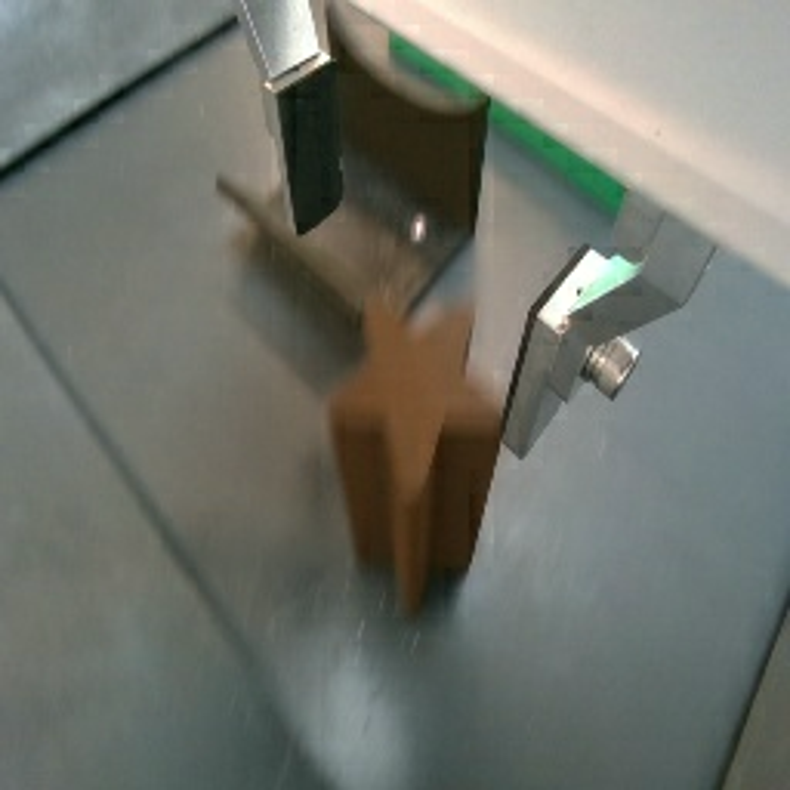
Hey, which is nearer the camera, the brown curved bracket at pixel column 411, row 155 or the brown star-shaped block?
That's the brown star-shaped block.
